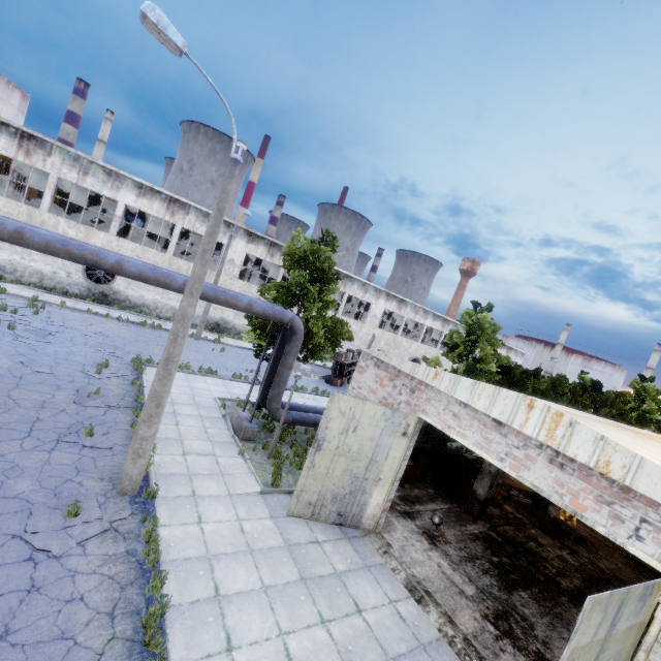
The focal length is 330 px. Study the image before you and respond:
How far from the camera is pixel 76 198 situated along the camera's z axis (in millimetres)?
35250

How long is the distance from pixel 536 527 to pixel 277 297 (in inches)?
603

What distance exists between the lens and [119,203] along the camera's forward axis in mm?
24875

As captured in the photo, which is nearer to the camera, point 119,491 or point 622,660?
point 622,660

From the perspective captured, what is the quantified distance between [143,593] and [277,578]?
272cm

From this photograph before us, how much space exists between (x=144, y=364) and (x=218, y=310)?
14.2 m

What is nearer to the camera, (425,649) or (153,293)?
(425,649)

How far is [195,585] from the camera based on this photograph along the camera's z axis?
260 inches

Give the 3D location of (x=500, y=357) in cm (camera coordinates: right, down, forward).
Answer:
(1139, 183, 2216)

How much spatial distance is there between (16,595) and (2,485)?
2.93 m

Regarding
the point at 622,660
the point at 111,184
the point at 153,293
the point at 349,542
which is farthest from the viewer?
the point at 153,293

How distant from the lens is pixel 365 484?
9758mm

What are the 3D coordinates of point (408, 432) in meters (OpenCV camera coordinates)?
(2.31, 3.01, 9.78)

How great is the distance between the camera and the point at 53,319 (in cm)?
1856

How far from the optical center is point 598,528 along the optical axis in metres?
6.05

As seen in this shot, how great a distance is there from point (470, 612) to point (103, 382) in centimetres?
1470

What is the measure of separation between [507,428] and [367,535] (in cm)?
544

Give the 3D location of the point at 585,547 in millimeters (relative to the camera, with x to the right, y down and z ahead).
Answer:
(10983, 9379, 14258)

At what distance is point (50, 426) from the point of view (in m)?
9.73

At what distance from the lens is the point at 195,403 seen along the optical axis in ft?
48.3

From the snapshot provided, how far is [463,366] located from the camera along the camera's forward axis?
2217 centimetres

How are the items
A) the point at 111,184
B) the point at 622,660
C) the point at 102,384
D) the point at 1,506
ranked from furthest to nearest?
1. the point at 111,184
2. the point at 102,384
3. the point at 1,506
4. the point at 622,660

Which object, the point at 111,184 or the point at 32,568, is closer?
the point at 32,568
